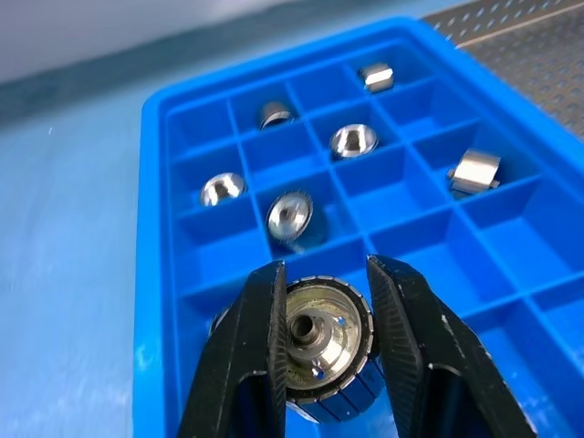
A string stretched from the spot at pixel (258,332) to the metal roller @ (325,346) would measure 1.2 inches.
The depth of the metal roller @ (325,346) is 3.7 inches.
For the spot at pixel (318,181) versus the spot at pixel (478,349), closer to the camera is the spot at pixel (478,349).
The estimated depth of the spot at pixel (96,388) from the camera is 8.5 inches.
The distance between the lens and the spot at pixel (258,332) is 2.7 inches.
